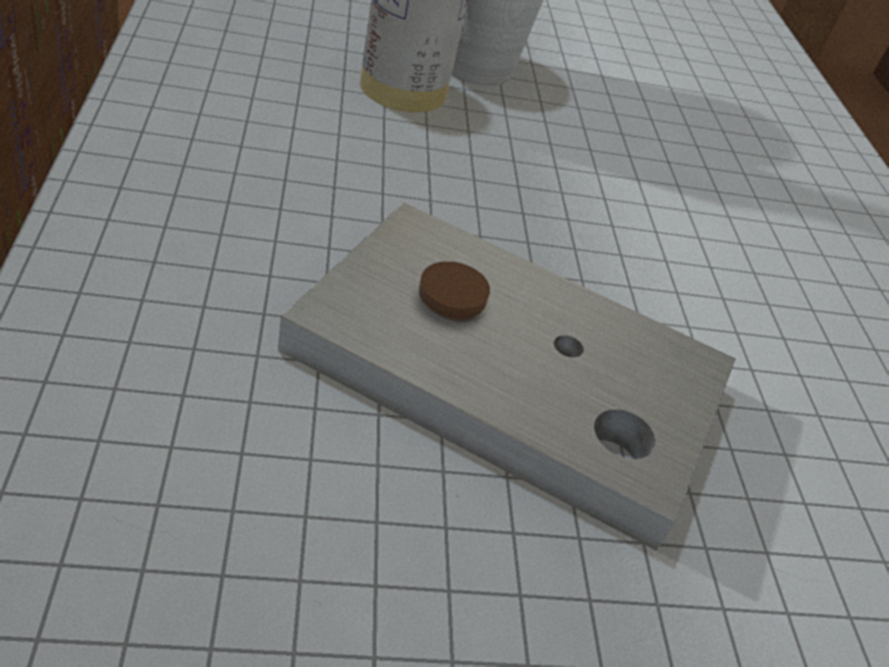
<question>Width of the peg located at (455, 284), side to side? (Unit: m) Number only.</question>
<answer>0.033</answer>
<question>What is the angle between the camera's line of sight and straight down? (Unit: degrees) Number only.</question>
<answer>47</answer>
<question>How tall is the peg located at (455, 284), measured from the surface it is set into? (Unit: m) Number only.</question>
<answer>0.006</answer>
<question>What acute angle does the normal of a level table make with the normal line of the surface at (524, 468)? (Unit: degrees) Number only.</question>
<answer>90</answer>
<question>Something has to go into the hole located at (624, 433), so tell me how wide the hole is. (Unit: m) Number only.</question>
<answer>0.027</answer>
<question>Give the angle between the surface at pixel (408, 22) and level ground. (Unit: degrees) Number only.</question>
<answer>90</answer>
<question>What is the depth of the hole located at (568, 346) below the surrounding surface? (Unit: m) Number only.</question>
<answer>0.011</answer>
